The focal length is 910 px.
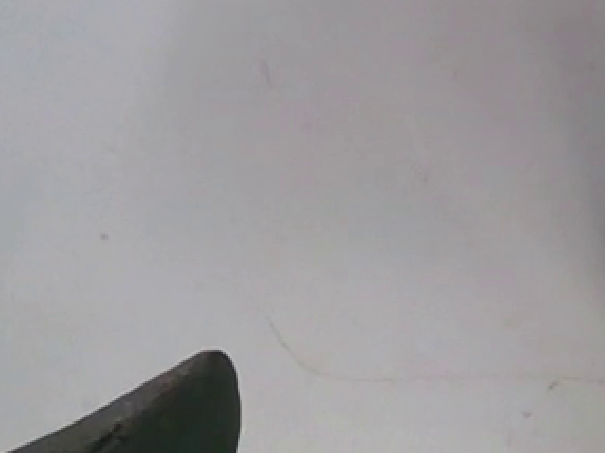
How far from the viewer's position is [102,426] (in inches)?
4.59

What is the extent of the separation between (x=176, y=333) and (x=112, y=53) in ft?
0.55

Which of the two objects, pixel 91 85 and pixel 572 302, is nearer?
pixel 572 302

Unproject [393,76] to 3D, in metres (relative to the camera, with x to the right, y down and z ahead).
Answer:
(0.050, -0.081, 0.499)

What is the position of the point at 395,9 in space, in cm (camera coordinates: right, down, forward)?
(5.4, -12.2, 51.8)

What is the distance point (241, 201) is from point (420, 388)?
133 millimetres

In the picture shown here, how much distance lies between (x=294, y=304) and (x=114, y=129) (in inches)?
5.41

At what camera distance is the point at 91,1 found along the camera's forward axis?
0.54 m

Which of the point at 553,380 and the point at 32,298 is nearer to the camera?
the point at 553,380

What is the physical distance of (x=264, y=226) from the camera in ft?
1.53

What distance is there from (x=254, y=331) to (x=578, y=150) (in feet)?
0.63

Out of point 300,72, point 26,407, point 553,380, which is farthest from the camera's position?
point 300,72

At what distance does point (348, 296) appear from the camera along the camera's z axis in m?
0.45

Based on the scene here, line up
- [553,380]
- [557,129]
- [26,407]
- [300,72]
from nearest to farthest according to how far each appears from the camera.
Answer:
[553,380], [26,407], [557,129], [300,72]

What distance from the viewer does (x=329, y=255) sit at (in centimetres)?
45.7

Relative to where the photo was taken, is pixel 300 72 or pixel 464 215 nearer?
pixel 464 215

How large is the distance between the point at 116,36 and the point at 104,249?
12.7 cm

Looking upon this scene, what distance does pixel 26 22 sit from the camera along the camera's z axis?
1.767 feet

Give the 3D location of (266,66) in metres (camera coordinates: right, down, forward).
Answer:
(-0.017, -0.086, 0.510)

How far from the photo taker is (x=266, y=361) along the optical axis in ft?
1.44

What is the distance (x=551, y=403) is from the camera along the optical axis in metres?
0.41

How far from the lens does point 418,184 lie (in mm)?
468

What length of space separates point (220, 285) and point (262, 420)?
7.1 centimetres
